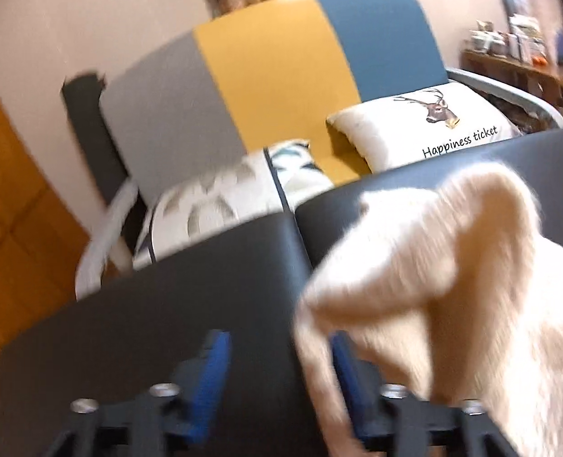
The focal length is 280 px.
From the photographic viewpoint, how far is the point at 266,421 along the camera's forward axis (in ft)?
0.519

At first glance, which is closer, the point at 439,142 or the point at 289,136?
the point at 439,142

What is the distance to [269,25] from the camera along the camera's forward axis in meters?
0.650

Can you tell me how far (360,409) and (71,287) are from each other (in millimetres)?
1277

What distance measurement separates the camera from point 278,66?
0.700 metres

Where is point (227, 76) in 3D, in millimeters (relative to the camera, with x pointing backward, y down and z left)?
(-701, -439, 151)

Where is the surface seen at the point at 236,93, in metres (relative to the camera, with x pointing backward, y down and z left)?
(-0.723, -0.389, 0.126)

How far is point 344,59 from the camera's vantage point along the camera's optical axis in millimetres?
698

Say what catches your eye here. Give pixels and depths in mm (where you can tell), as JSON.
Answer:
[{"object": "cluttered shelf", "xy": [540, 63]}, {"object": "cream knitted sweater", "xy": [481, 307]}, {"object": "black padded table", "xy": [186, 307], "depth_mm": 270}]

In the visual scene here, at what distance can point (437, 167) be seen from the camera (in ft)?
1.026

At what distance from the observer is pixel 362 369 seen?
8.0cm

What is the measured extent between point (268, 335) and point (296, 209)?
0.577ft

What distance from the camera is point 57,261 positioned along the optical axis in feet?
2.923

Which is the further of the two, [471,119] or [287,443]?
[471,119]

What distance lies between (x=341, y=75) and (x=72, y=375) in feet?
2.981

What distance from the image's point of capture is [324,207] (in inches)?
12.64

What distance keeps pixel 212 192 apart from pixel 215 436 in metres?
0.541

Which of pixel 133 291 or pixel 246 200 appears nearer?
pixel 133 291
